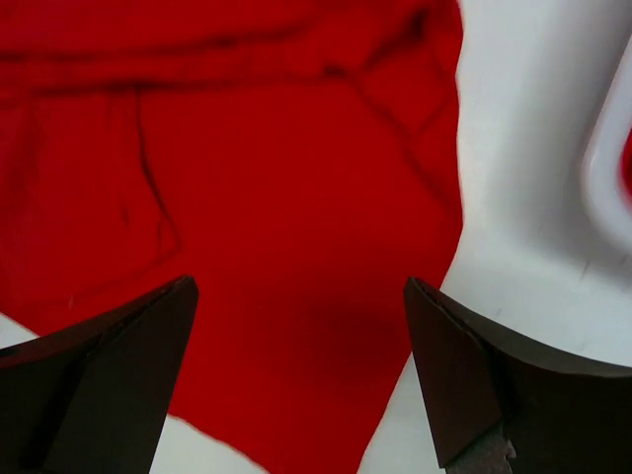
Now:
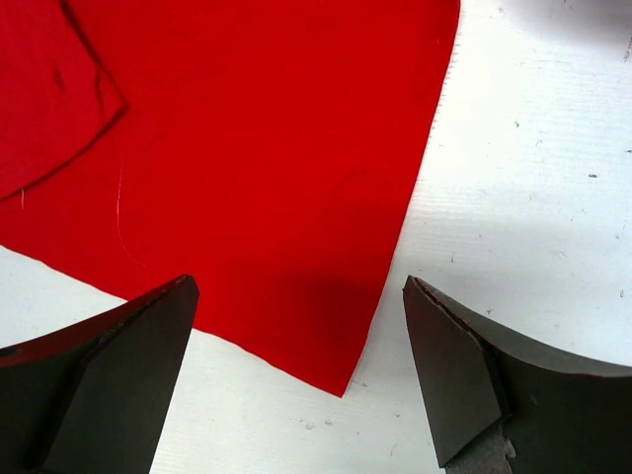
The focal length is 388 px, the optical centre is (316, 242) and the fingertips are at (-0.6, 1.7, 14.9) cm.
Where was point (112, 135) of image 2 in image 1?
[163, 266]
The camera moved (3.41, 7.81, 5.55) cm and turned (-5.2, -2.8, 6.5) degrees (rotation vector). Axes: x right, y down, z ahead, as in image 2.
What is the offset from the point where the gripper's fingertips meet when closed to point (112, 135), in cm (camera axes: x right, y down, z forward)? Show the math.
In image 1: (163, 266)
Lens distortion: small
Without the rotation = (163, 266) rotated by (5.2, 2.8, -6.5) degrees = (187, 246)
Disparity in y = 246 - 135 = 111 px
Pixels from centre = 246 - 242 = 4 px
Depth = (focal length * move down - pixels from centre * move ahead) / disparity = (388 * 7.81 - 4 * 5.55) / 111 = (3030.28 - 22.2) / 111 = 3008.08 / 111 = 27.1 cm
Right of the camera ~ -14.4 cm
Down from the camera ~ -7.6 cm
Offset = (right, down, depth) - fingertips = (-14.4, -7.6, 27.1) - (-0.6, 1.7, 14.9) = (-13.8, -9.3, 12.2) cm
If I closed now, would that point be between the fingertips? no
